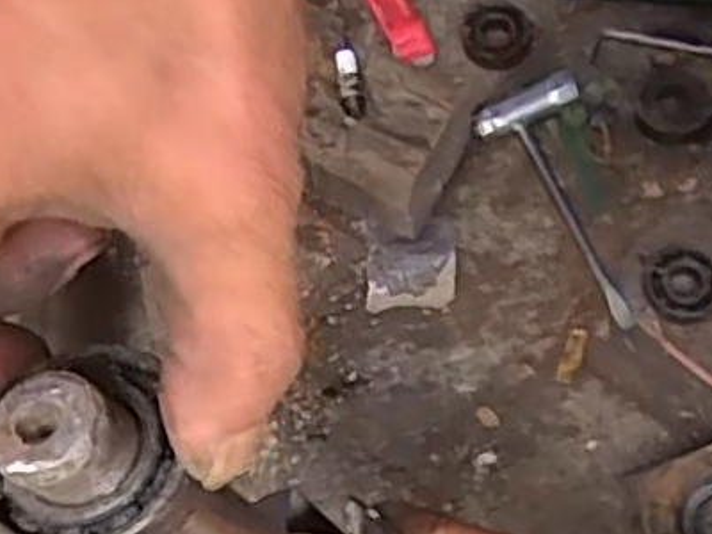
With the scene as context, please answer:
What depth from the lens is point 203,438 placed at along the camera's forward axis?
0.206 meters

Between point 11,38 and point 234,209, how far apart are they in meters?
0.044

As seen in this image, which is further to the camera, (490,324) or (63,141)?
(490,324)

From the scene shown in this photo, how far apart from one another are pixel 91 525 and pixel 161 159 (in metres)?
0.077

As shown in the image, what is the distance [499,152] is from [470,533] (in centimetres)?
34.8

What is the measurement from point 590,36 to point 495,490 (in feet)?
1.069

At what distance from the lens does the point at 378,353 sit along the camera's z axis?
641 mm

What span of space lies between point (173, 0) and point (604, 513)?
18.56 inches

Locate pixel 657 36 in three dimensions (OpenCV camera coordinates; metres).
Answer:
(0.206, -0.158, 0.703)

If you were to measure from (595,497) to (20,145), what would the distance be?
0.478 metres

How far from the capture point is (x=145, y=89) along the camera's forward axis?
0.600 ft

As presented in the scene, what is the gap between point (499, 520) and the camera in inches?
23.28

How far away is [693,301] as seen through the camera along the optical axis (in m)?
0.608

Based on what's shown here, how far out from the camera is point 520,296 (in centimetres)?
64.8

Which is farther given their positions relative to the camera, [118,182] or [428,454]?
[428,454]

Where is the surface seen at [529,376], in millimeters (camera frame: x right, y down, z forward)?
(105, 66, 623)

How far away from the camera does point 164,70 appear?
0.185 metres

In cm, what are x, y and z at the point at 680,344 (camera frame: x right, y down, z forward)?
(19.6, 4.7, 61.2)

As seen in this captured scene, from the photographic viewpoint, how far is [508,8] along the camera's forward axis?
2.375ft

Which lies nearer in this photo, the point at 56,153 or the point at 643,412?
the point at 56,153

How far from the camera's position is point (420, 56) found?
726 millimetres
